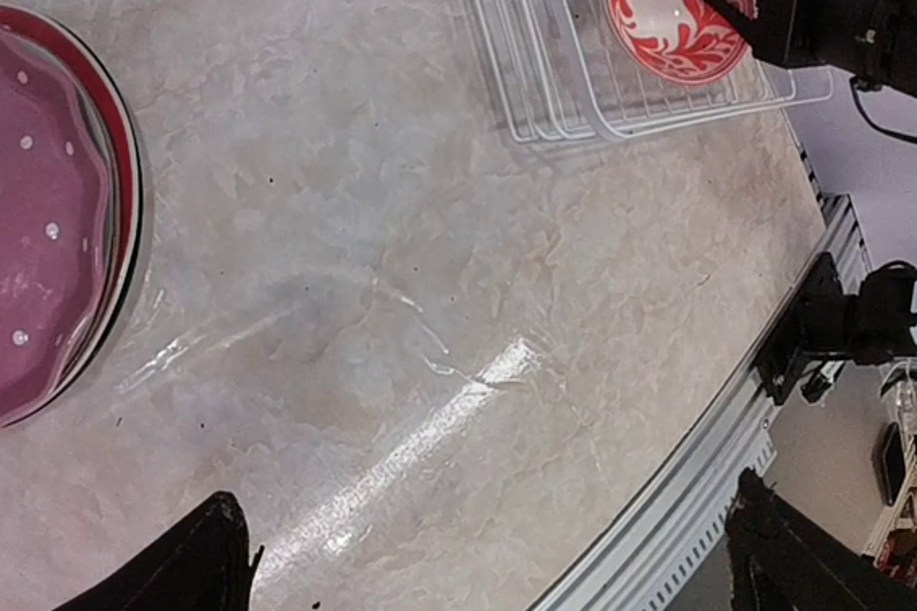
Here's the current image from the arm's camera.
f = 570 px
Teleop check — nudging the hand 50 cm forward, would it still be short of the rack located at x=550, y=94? No.
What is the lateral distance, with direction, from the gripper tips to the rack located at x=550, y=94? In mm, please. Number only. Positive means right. +54
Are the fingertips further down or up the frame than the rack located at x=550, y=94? Down.
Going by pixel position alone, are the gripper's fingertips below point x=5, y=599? No.
